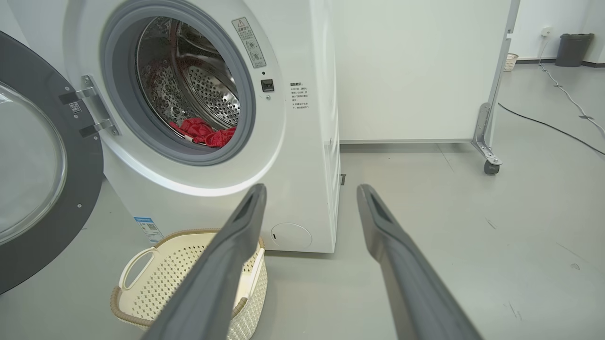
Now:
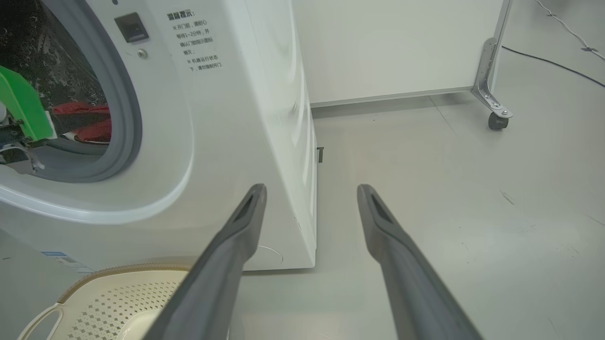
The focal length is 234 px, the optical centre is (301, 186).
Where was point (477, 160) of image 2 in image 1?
[471, 195]
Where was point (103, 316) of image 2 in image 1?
[175, 267]
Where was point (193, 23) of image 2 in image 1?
[300, 88]
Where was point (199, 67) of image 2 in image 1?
[297, 107]
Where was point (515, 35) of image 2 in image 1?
[523, 101]
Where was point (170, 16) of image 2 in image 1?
[291, 84]
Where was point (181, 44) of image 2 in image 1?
[292, 96]
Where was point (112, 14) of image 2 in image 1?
[260, 78]
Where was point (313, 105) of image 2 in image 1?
[342, 141]
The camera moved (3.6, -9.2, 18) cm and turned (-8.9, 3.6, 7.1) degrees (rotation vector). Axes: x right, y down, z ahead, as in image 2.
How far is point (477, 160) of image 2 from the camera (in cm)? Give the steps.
Match in image 1: (471, 195)
Lens distortion: small
Corrected for the turn = (471, 195) rotated by (8.9, -3.6, -7.1) degrees = (449, 139)
Shift in x = 449 - 477 = -28 px
Pixels from centre = 449 - 301 = 148 px
Depth = (focal length * move right - pixels from centre * move ahead) / shift = (234 * 3.6 - 148 * 18) / (-28) = (842.4 - 2664) / (-28) = -1821.6 / (-28) = 65.1 cm
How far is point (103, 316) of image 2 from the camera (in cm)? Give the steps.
Match in image 1: (175, 267)
Lens distortion: too large to triangulate
Depth by eye: about 43.0 cm
